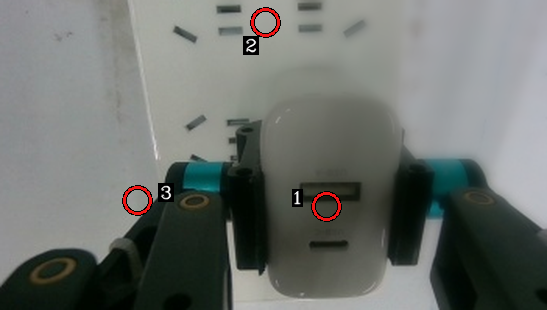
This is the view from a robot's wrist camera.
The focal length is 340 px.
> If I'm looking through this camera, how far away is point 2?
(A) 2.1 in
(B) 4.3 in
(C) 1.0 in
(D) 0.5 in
(B)
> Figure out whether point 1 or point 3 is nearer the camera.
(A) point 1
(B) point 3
(A)
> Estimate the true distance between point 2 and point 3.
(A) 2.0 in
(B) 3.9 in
(B)
